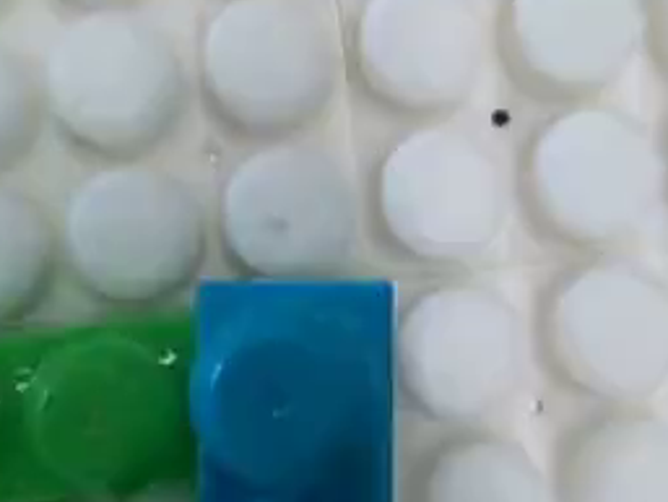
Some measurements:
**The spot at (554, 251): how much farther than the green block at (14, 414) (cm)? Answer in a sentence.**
The depth of the spot at (554, 251) minus the depth of the green block at (14, 414) comes out to 4 centimeters.

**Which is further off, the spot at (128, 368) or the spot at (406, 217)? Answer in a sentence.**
As for the spot at (128, 368) and the spot at (406, 217), the farther away is the spot at (406, 217).

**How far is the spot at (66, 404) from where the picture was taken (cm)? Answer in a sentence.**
The spot at (66, 404) has a depth from the camera of 16 centimeters.

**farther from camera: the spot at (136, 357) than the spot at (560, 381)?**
No

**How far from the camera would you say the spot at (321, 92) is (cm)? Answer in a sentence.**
The depth of the spot at (321, 92) is 20 centimeters.

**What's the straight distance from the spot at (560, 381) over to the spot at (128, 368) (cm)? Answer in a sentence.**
The spot at (560, 381) and the spot at (128, 368) sit about 9 centimeters from each other.

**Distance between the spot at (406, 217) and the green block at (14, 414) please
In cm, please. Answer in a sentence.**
The estimated distance from the green block at (14, 414) to the spot at (406, 217) is 8 centimeters.

